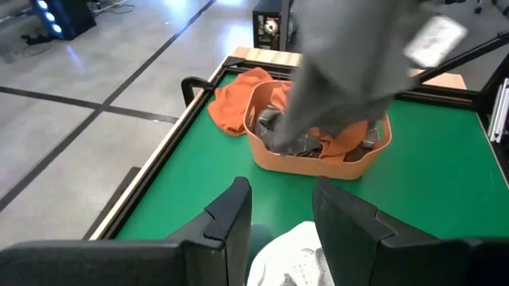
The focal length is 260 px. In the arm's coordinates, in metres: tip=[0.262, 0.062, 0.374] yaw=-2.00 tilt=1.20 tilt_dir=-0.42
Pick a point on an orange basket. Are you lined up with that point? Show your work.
Orange basket: at (287, 164)
Spot straight below the gripper: below the picture
Offset right in the picture ≈ 0.041 m
Offset up in the picture ≈ 0.305 m
Picture right, in the arm's axes = (cos(yaw), sin(yaw)) = (cos(-2.00), sin(-2.00)) = (-0.416, -0.909)
Picture up, in the arm's axes = (-sin(yaw), cos(yaw)) = (0.909, -0.416)
Move = offset right · picture right + offset up · picture up = 0.041 · (-0.416, -0.909) + 0.305 · (0.909, -0.416) = (0.260, -0.164) m
Target = tip + move = (0.262, 0.062) + (0.260, -0.164) = (0.522, -0.102) m
Length of the move = √(0.260² + (-0.164)²) = 0.307 m
Lined up (within 0.02 m)? 0.307 ≥ 0.02, so no
